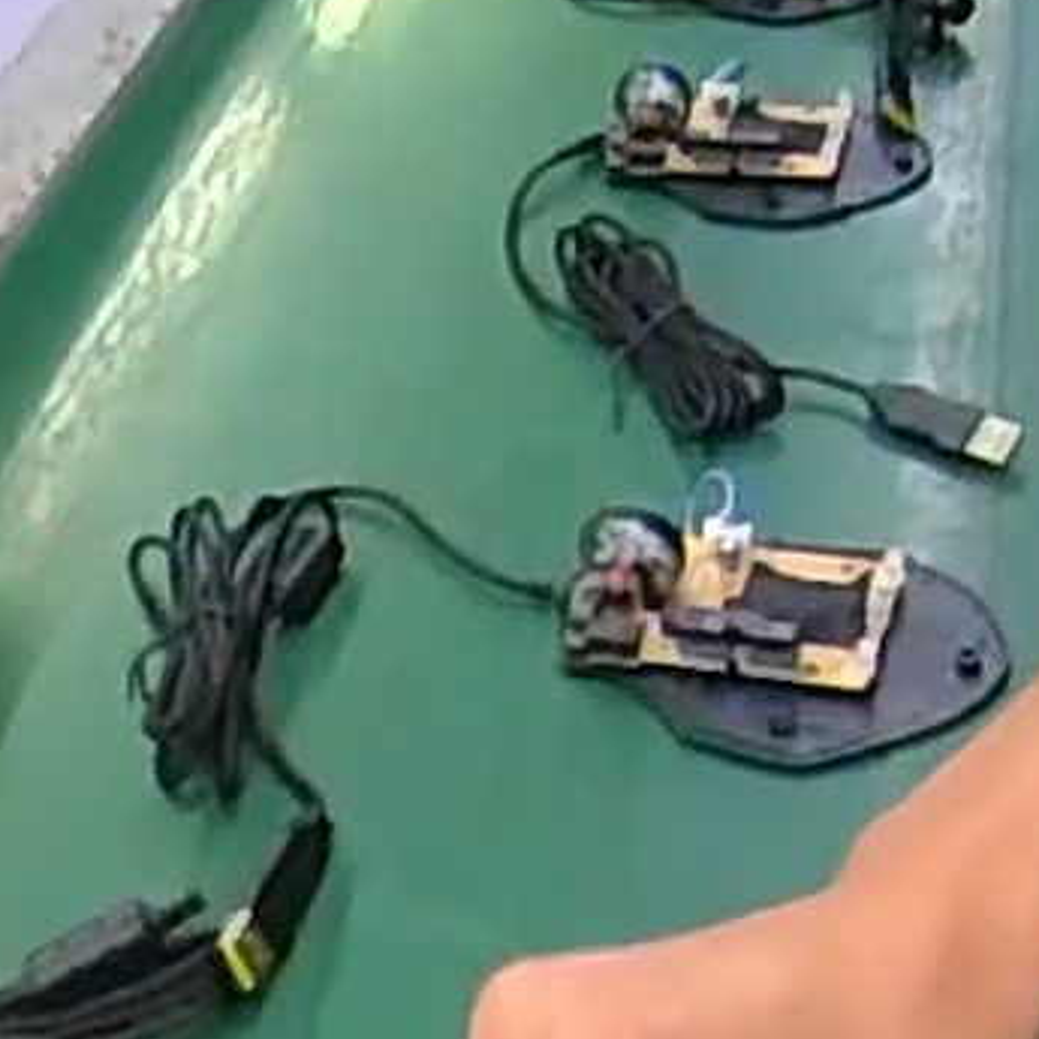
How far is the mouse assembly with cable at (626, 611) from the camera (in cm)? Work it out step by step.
Endpoints: (130, 672), (989, 605)
Physical span ≈ 21.5 cm
Span in the image = √((989 − 130)² + (672 − 605)²) = 862 px
Focal length ≈ 2210 px
Distance = focal length × physical span / span in the image = 2210 × 21.5 / 862 = 55.1 cm
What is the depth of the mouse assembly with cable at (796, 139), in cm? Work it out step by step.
Endpoints: (514, 191), (1014, 460)
Physical span ≈ 17.4 cm
Span in the image = √((1014 − 514)² + (460 − 191)²) = 568 px
Distance = focal length × physical span / span in the image = 2210 × 17.4 / 568 = 67.7 cm
